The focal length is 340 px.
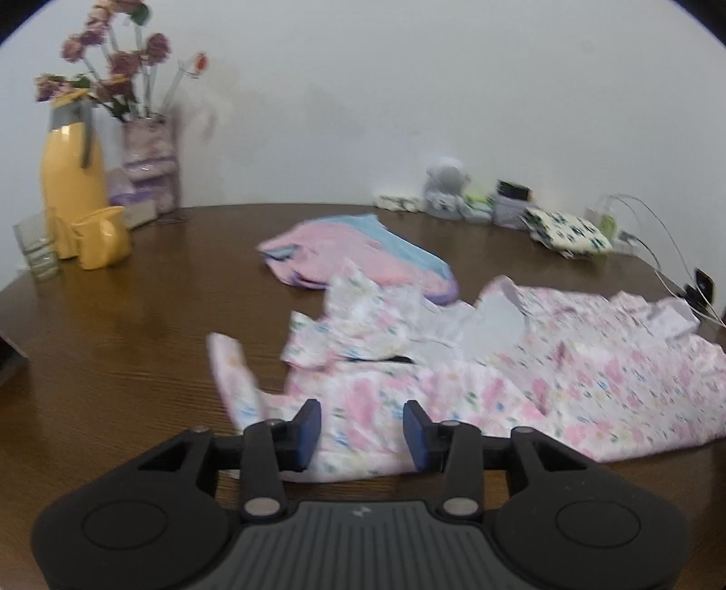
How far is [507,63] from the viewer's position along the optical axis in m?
0.531

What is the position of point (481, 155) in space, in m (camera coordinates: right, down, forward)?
(0.266, -0.388, 0.659)

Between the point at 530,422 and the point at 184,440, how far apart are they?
18.9 cm

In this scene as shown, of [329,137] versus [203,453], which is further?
[329,137]

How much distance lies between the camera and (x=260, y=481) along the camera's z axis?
0.068 m

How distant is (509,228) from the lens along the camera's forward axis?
650mm

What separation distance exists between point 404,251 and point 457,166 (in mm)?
328

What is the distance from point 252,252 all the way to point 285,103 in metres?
0.423

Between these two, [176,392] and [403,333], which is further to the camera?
[403,333]

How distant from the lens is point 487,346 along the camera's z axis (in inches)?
10.75

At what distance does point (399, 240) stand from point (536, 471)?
40.9 cm

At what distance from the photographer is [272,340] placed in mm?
275

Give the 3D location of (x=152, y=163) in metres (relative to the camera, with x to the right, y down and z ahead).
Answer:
(-0.469, -0.364, 0.578)

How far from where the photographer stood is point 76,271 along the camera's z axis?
15.16 inches

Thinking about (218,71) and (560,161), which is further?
(560,161)

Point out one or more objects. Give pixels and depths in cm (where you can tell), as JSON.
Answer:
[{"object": "brown table", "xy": [136, 327], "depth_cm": 27.6}, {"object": "floral dress", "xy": [522, 377]}, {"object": "yellow bottle", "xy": [71, 182]}]

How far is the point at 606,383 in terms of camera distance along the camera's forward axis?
238 mm

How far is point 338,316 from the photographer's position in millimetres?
281
